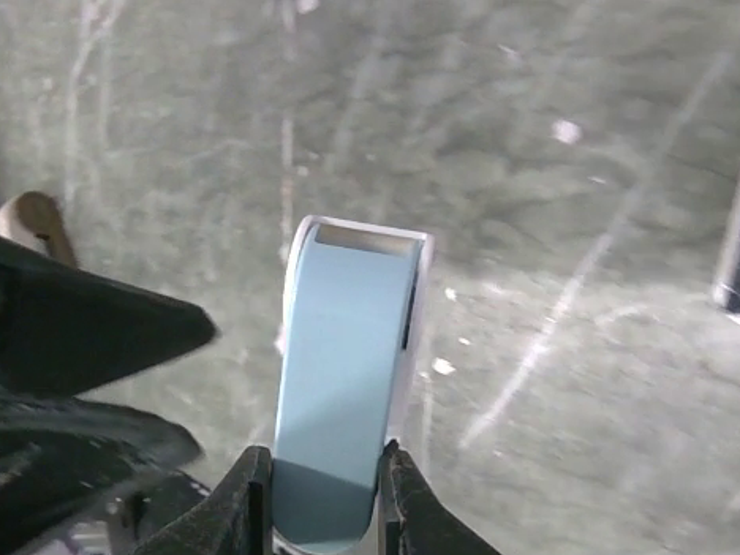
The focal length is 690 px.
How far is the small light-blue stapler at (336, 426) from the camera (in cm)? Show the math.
Physical size ≈ 6.8 cm
Edge pixels: (320, 552), (364, 223)
Size in the image = √((364 − 320)² + (552 − 223)²) = 332 px
Depth = focal length × physical size / size in the image = 690 × 6.8 / 332 = 14.1 cm
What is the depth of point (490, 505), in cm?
26.7
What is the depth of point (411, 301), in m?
0.13
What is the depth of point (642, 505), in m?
0.22
